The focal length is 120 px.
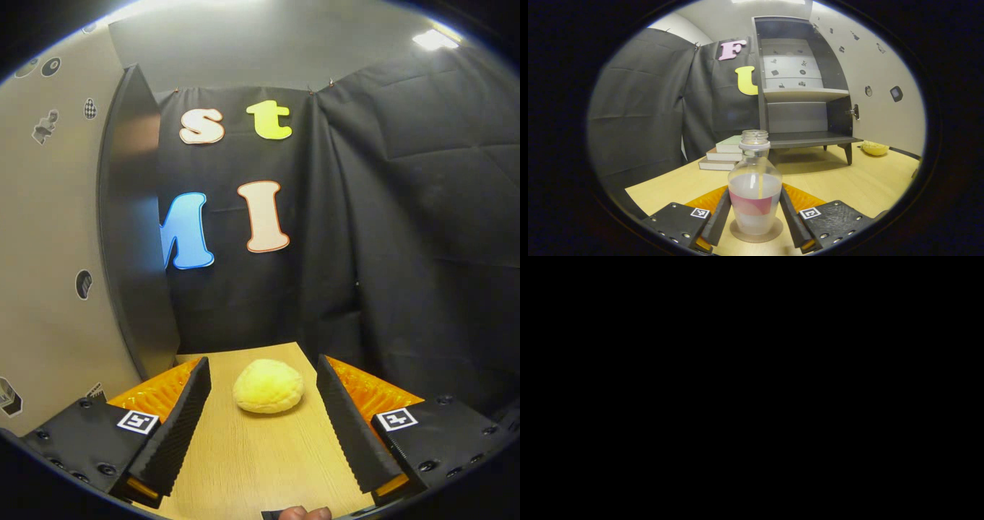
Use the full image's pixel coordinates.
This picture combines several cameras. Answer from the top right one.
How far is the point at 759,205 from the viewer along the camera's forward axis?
0.090 meters

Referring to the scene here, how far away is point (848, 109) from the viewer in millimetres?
355

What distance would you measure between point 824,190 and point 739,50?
1296 mm

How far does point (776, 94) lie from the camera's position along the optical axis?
40.4cm

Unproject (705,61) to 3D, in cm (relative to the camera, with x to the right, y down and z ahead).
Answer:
(-50.1, -79.8, 86.7)

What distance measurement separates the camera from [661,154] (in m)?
0.601

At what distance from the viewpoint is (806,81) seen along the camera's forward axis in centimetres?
60.7

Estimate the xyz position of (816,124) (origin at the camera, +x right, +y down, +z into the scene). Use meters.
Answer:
(0.369, -0.042, 0.615)

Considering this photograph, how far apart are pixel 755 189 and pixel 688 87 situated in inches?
43.57

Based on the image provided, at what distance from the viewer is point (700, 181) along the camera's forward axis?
35.3cm

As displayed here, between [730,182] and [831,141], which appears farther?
[831,141]

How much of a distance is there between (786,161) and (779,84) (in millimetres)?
511

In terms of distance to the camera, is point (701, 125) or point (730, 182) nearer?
point (730, 182)

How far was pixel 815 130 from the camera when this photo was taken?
621 millimetres

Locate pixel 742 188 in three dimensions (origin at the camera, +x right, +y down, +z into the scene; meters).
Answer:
(-0.013, 0.062, 0.094)

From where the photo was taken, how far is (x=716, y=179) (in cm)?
37.6

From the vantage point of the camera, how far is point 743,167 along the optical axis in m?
0.109

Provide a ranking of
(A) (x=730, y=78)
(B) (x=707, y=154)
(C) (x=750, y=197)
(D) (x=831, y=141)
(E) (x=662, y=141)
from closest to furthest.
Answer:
(C) (x=750, y=197), (D) (x=831, y=141), (B) (x=707, y=154), (E) (x=662, y=141), (A) (x=730, y=78)

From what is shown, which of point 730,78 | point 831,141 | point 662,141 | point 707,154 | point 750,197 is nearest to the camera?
point 750,197

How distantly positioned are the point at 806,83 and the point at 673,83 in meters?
1.036

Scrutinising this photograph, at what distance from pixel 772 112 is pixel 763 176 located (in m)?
0.582

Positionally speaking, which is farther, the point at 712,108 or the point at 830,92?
the point at 712,108

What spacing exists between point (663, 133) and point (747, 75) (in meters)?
0.840
